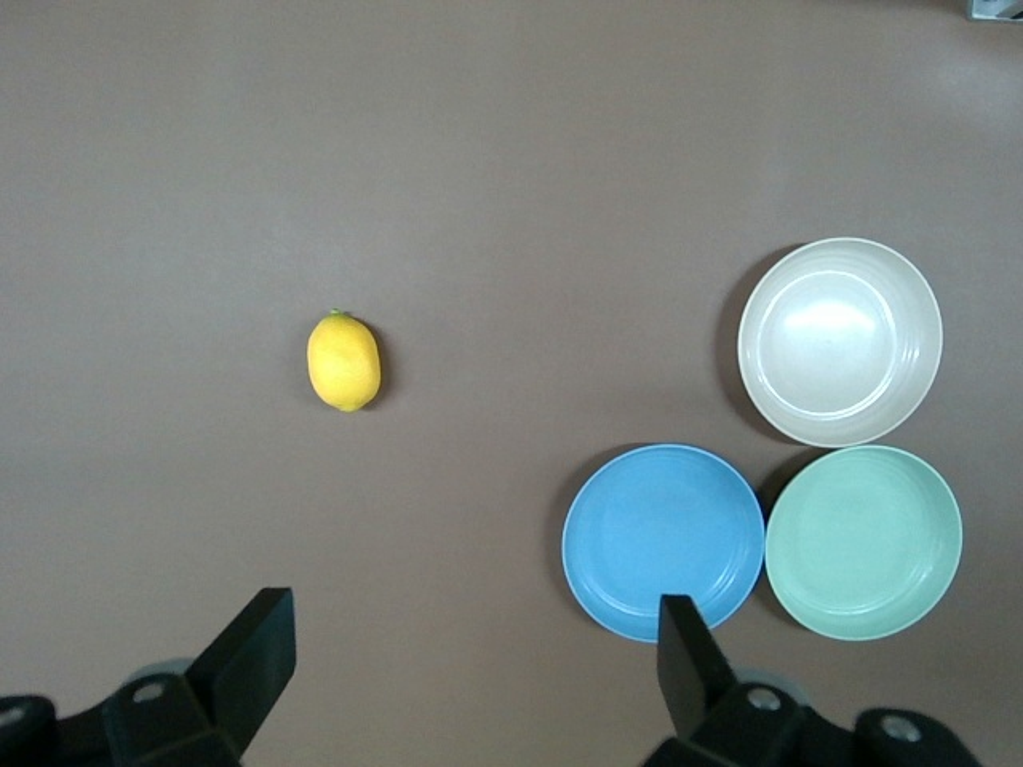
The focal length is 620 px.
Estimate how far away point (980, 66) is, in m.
0.583
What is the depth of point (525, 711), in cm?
63.3
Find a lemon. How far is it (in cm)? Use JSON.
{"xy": [342, 352], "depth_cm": 52.5}
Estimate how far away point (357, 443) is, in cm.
59.9
